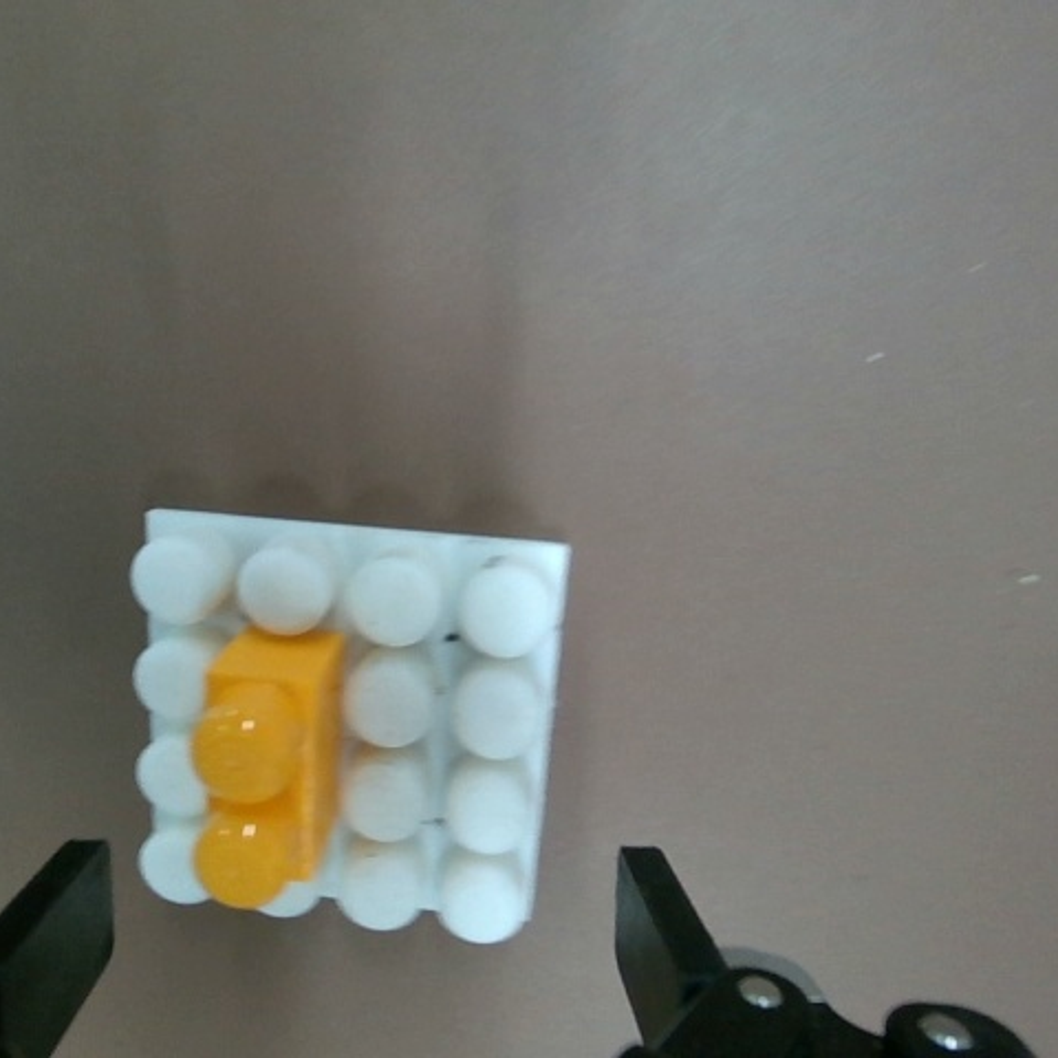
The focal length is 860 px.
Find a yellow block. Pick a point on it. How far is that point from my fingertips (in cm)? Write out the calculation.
Where the fingertips would meet: pixel (367, 861), depth ~ 16.4 cm
Yellow block: pixel (261, 761), depth ~ 21.1 cm
Forward = object depth - fingertip depth = 21.1 - 16.4 = 4.7 cm
Right of the fingertips ~ -2.9 cm
Down from the fingertips ~ -0.7 cm
Total distance = sqrt(forward**2 + right**2 + down**2) = sqrt(4.7**2 + (-2.9)**2 + (-0.7)**2) = 5.6 cm
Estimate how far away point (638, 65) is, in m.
0.22
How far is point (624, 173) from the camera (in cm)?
22.8
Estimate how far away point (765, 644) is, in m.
0.25
